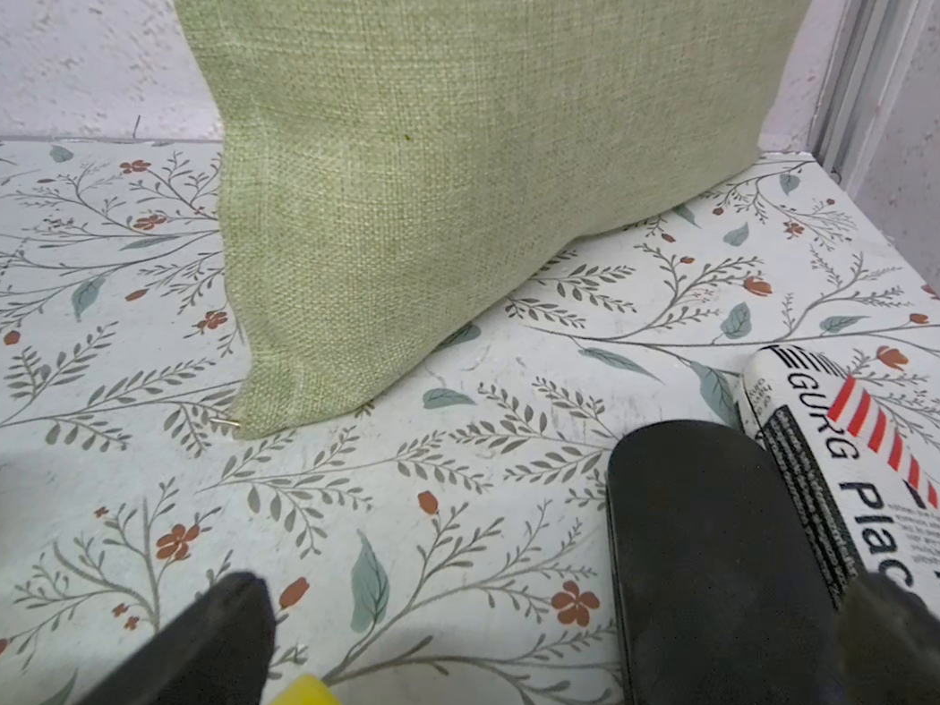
- I need to center on the white printed pack at column 856, row 486. Shift left or right? Use a full sentence.
- Compared with the jaws, the white printed pack at column 856, row 486 is off to the right.
- Depth to the white printed pack at column 856, row 486, please. [inches] Use a full sentence.
- The photo places the white printed pack at column 856, row 486 at a depth of 8.1 inches.
